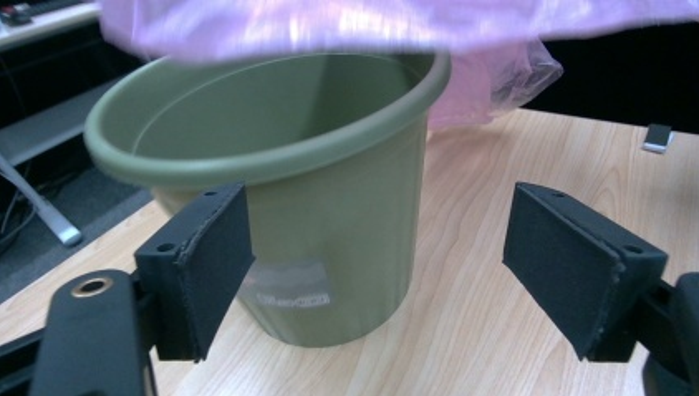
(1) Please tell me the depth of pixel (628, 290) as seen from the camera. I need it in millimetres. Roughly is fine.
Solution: 67 millimetres
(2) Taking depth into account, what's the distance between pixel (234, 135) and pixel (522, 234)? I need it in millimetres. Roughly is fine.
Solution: 287 millimetres
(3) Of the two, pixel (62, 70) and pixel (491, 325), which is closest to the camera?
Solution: pixel (491, 325)
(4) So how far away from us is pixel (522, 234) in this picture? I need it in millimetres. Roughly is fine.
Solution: 95 millimetres
